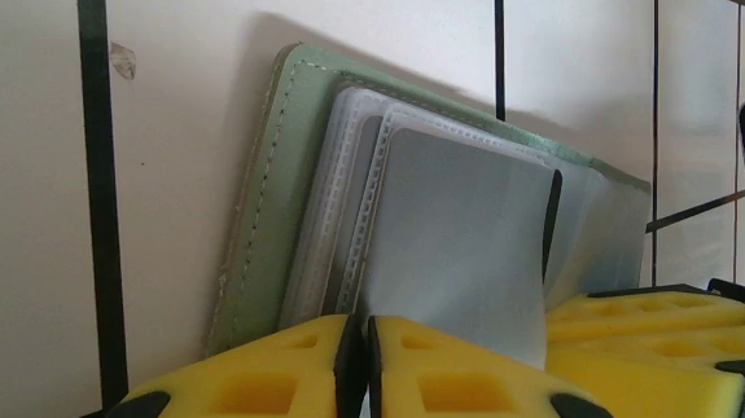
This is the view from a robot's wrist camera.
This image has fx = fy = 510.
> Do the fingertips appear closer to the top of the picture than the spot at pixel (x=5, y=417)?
Yes.
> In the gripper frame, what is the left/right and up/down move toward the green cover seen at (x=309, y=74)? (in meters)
The gripper should go 0.009 meters to the left and 0.043 meters up.
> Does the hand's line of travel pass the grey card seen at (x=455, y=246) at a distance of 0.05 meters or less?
yes
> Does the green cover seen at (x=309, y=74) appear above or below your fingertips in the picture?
The green cover seen at (x=309, y=74) appears above the fingertips in the picture.
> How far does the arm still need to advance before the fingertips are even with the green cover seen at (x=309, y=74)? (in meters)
Around 0.022 meters to go.
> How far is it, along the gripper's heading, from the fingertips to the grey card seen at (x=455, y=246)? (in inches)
About 0.7 inches, forward only.
